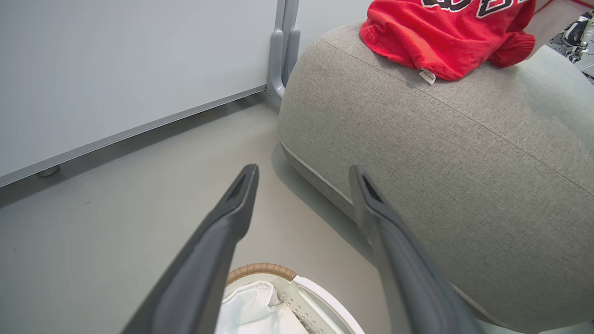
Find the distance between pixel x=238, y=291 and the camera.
26.2 cm
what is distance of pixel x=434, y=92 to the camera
28.5 cm
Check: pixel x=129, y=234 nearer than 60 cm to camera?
yes
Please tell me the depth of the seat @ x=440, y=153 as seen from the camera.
27.7 cm
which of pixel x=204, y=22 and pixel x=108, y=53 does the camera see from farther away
pixel x=204, y=22
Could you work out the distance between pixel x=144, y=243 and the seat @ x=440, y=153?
49.4 cm
